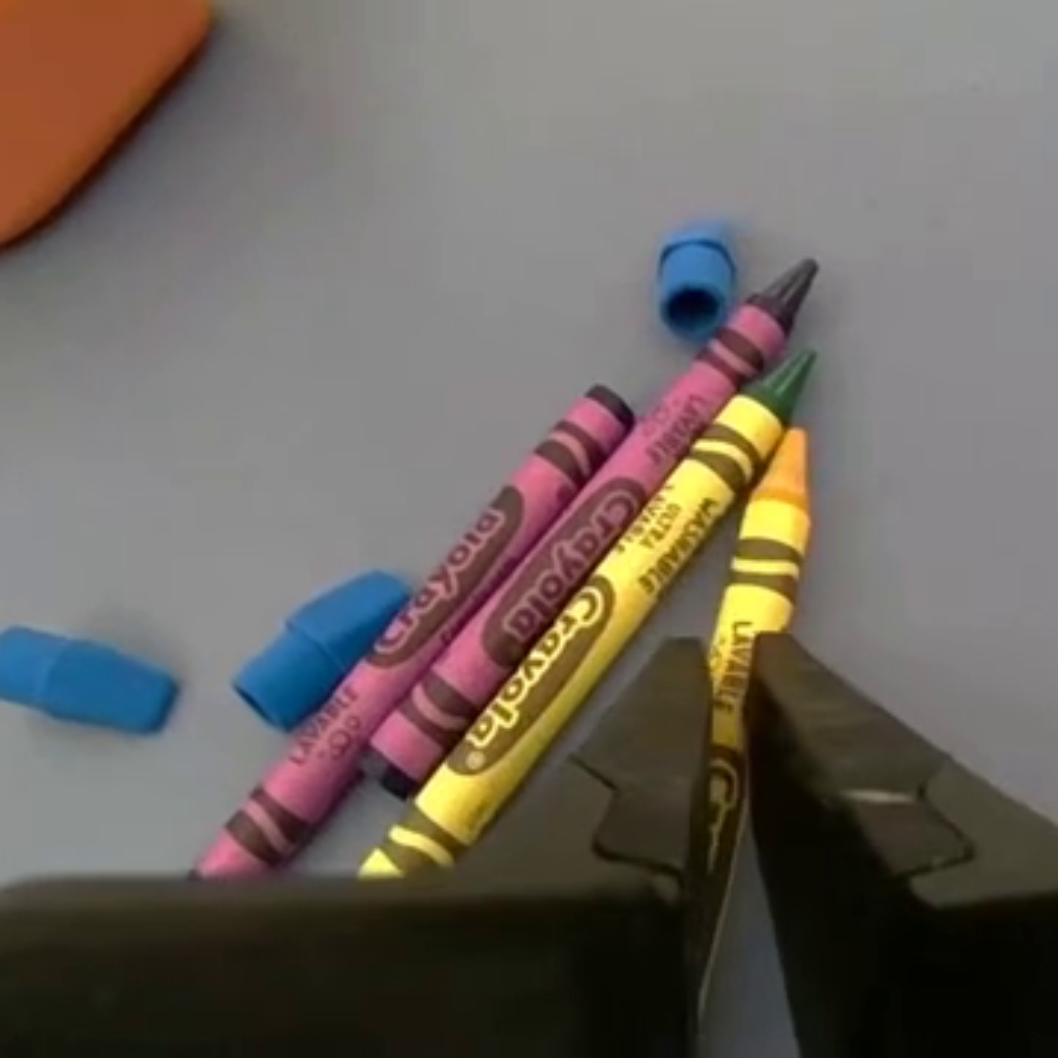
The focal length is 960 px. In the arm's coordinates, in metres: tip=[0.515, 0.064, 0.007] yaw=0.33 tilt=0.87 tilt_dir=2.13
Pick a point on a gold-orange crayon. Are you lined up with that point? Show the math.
Gold-orange crayon: pixel (767, 514)
Where the gripper would land, going straight down: (749, 705)
Error right in the image ≈ 0.004 m
Error up in the image ≈ 0.024 m
Image right, in the arm's axes = (cos(yaw), sin(yaw)) = (cos(0.33), sin(0.33)) = (0.946, 0.324)
Image up, in the arm's axes = (-sin(yaw), cos(yaw)) = (-0.324, 0.946)
Move = error right * image right + error up * image up = 0.004 * (0.946, 0.324) + 0.024 * (-0.324, 0.946) = (-0.004, 0.024) m
Target = tip + move = (0.515, 0.064) + (-0.004, 0.024) = (0.511, 0.088) m
Length of the move = sqrt((-0.004)^2 + 0.024^2) = 0.024 m
Lined up (within 0.02 m)? 0.024 >= 0.02, so no
